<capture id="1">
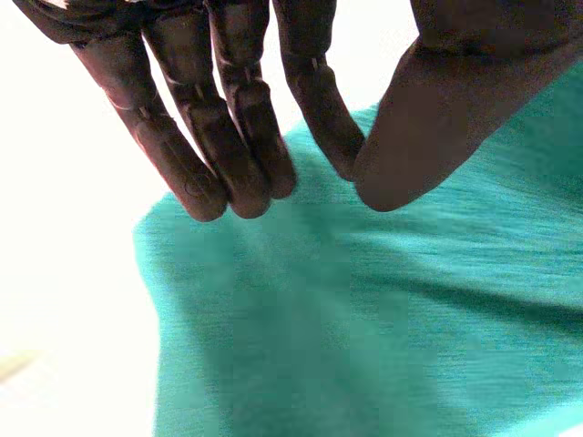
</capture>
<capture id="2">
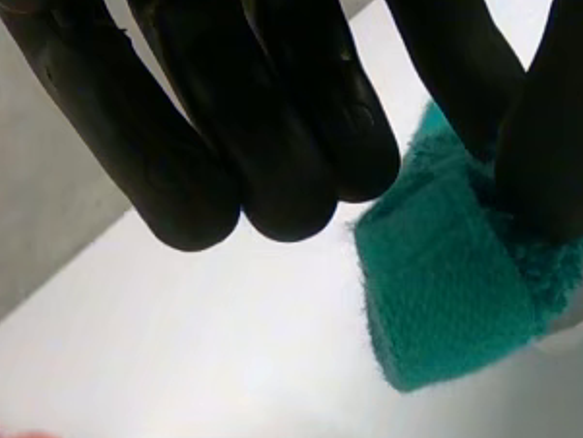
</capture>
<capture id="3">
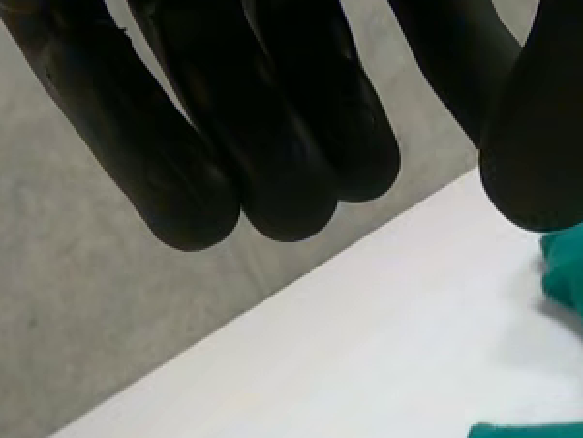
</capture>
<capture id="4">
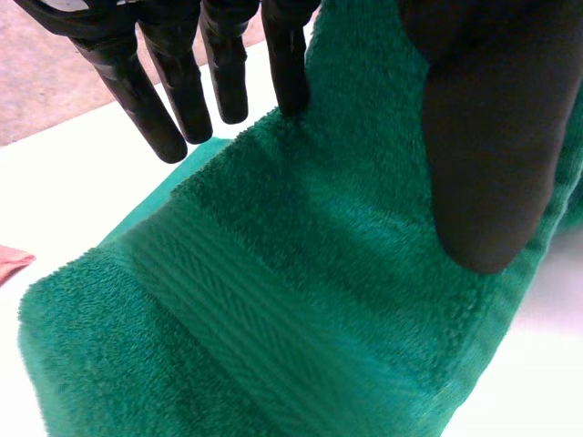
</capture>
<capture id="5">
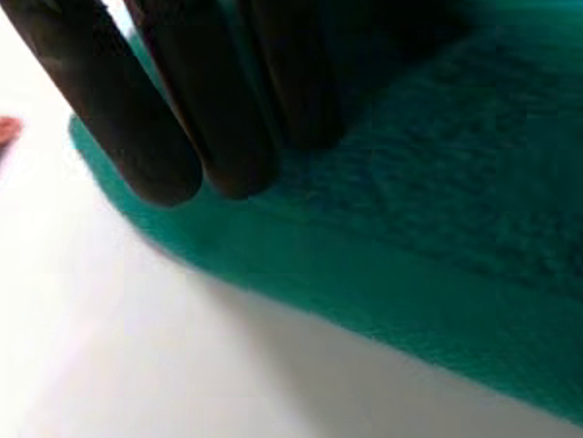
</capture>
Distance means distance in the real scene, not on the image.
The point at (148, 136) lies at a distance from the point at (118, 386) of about 0.061 metres.
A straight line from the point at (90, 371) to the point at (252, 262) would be 0.047 metres long.
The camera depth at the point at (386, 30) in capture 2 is 0.738 metres.
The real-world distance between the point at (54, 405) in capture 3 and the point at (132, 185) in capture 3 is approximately 0.644 metres.
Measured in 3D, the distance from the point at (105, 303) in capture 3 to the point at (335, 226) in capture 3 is 0.253 metres.
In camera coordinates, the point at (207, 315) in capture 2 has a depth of 0.493 metres.
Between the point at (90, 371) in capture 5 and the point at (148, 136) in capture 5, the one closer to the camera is the point at (148, 136) in capture 5.
